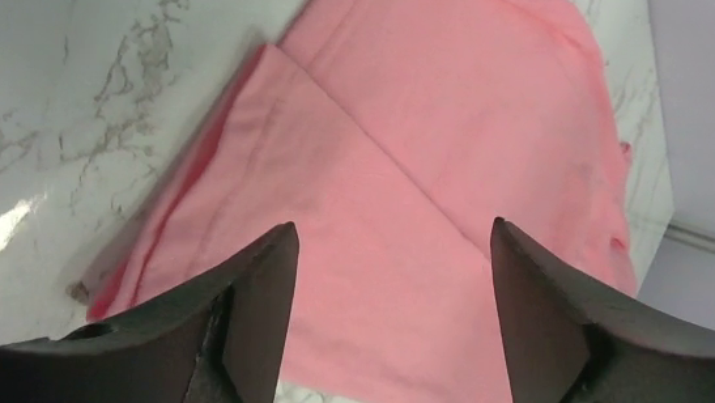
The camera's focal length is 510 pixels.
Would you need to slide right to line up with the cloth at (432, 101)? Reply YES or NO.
YES
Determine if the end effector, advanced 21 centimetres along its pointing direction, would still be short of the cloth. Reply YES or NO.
NO
